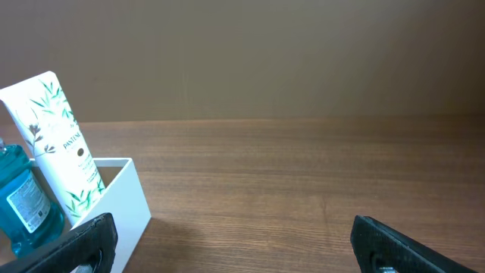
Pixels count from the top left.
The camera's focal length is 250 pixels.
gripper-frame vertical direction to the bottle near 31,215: down
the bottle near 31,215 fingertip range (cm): 31.8
